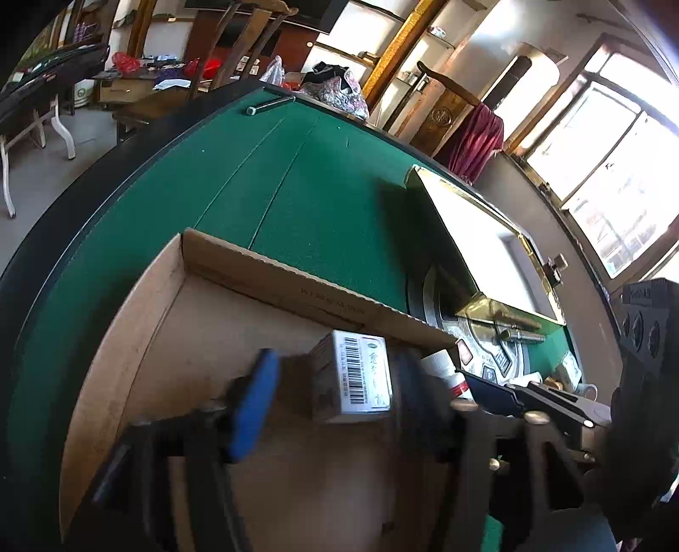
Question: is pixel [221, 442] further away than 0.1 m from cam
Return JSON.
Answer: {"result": false}

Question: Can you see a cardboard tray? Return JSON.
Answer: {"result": true}

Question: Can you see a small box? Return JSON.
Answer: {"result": true}

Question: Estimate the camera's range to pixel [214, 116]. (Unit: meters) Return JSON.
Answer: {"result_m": 0.268}

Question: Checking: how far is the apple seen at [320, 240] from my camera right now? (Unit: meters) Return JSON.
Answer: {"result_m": null}

